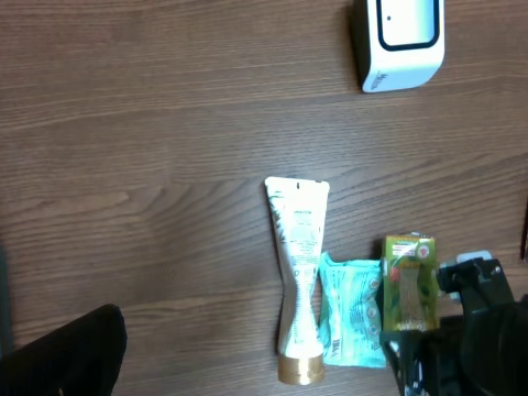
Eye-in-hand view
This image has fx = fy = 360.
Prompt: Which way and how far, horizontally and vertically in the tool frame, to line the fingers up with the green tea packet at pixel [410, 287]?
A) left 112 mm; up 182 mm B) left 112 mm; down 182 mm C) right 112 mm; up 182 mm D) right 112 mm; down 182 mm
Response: D) right 112 mm; down 182 mm

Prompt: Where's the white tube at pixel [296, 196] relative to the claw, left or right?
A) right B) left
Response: B) left

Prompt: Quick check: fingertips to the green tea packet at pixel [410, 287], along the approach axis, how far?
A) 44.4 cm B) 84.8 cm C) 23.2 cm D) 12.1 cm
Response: C) 23.2 cm

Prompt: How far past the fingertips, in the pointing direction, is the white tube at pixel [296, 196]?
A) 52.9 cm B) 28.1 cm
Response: B) 28.1 cm

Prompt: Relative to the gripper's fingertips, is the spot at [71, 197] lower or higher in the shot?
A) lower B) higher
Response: B) higher

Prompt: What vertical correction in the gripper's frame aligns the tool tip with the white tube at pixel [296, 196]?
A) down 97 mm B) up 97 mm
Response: A) down 97 mm

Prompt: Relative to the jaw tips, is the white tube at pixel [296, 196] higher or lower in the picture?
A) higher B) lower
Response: A) higher

